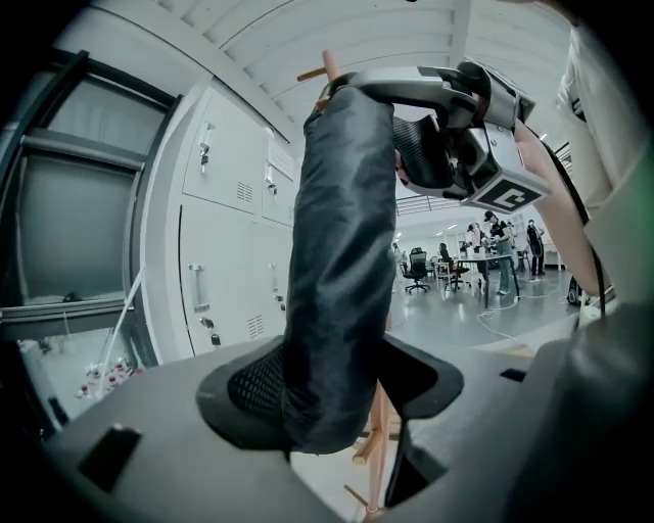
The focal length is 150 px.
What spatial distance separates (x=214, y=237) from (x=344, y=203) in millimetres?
428

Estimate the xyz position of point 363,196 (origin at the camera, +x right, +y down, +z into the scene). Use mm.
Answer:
(17, -32, 73)

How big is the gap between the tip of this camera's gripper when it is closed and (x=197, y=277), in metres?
0.373

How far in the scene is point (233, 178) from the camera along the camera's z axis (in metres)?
0.427

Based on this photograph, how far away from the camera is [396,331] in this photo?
5.912 ft

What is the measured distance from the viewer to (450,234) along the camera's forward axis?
16.747ft

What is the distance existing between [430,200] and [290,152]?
261.07 inches

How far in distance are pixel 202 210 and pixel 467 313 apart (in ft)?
9.529

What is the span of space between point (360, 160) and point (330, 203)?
2.9 centimetres

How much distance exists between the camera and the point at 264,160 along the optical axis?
1.855 ft

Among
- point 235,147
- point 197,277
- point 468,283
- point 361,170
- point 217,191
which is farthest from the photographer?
point 468,283

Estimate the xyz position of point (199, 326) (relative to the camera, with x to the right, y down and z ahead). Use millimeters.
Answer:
(-300, 155, 283)

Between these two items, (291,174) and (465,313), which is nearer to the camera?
(291,174)

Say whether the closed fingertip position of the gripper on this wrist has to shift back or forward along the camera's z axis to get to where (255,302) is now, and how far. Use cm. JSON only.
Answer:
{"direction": "forward", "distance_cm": 36.4}

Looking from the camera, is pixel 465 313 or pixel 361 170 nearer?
pixel 361 170

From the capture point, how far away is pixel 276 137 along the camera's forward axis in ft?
4.536

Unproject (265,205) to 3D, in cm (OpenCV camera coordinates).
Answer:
(-25.1, -21.5, 56.8)

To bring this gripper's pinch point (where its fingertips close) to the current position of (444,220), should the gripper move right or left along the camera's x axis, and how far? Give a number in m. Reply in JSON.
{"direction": "right", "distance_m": 4.802}

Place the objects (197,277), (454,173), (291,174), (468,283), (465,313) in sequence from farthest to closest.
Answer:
1. (468,283)
2. (465,313)
3. (291,174)
4. (197,277)
5. (454,173)

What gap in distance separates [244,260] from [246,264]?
1.3cm

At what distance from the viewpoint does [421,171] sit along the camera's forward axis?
0.374 feet

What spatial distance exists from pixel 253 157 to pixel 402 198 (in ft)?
24.299

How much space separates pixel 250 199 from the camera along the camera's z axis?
1.638 feet

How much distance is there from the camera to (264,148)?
1.860 ft

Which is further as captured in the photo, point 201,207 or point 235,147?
point 235,147

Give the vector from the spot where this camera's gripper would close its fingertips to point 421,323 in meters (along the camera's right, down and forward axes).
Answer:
(1.274, 0.821, 1.756)

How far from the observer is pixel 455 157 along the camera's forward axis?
112mm
